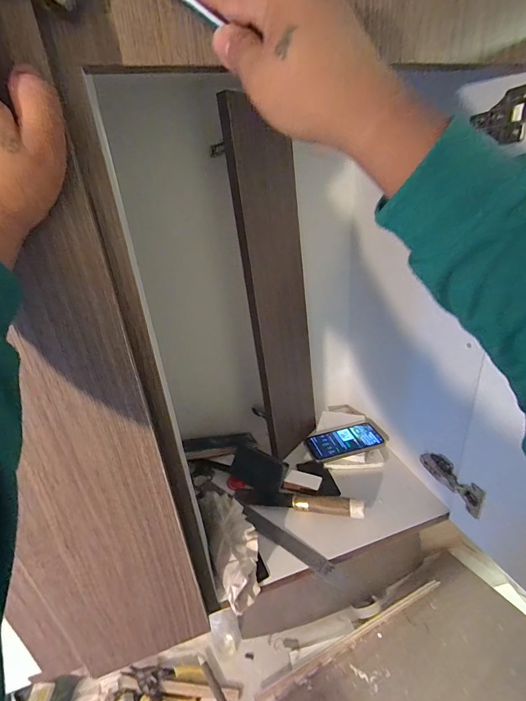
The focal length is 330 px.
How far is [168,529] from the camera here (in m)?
0.388

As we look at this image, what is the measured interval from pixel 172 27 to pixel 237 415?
2.237ft

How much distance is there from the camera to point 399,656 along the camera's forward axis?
87.1 cm

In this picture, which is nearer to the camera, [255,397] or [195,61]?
[195,61]

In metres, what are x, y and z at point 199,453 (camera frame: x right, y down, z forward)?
(-0.141, 0.229, 0.739)

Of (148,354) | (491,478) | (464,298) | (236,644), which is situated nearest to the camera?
(464,298)

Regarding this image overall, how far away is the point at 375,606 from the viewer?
0.991 m

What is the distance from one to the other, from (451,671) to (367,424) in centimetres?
66.9

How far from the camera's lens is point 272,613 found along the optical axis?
3.301 ft

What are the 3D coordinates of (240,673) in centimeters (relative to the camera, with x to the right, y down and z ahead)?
(-6.2, 87.2, 90.2)

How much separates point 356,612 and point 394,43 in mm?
1265

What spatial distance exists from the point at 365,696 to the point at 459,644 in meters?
0.279

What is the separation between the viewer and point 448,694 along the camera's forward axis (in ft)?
2.619

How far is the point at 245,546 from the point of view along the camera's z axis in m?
0.533

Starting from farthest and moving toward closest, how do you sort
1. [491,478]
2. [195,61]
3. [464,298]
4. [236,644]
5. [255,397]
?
[236,644] → [255,397] → [491,478] → [195,61] → [464,298]

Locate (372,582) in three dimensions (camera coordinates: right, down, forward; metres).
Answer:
(0.336, 0.712, 1.025)

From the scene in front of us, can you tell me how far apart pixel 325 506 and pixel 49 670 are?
45.4 cm

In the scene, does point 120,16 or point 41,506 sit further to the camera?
point 41,506

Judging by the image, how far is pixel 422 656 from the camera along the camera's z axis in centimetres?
86.7

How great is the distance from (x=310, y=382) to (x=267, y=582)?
0.409m

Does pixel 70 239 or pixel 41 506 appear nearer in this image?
pixel 70 239

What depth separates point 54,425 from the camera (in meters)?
0.300

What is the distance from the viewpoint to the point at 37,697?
0.834 meters
